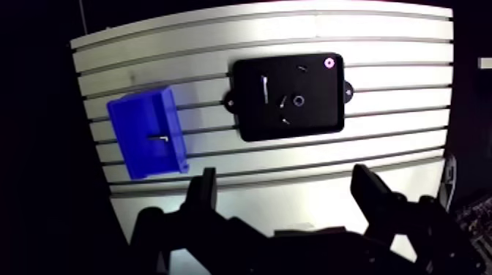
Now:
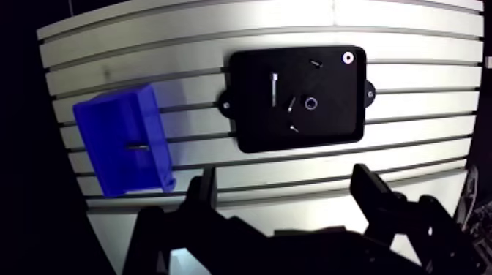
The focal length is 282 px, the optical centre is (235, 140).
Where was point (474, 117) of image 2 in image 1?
[448, 111]
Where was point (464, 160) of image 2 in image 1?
[442, 149]
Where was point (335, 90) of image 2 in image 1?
[319, 89]
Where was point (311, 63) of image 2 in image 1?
[298, 68]
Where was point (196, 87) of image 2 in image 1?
[206, 88]
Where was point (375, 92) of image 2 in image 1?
[354, 90]
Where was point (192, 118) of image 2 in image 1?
[203, 113]
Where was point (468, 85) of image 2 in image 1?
[441, 82]
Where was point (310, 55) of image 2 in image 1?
[297, 61]
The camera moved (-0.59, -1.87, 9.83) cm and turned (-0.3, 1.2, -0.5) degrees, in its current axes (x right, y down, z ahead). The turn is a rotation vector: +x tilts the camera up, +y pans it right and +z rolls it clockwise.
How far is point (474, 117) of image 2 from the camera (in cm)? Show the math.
Match in image 1: (448, 111)
Lens distortion: too large to triangulate
Depth by eye ≈ 41.3 cm
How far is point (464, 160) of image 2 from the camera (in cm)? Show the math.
Match in image 1: (442, 149)
Lens distortion: too large to triangulate
Depth by eye ≈ 45.4 cm
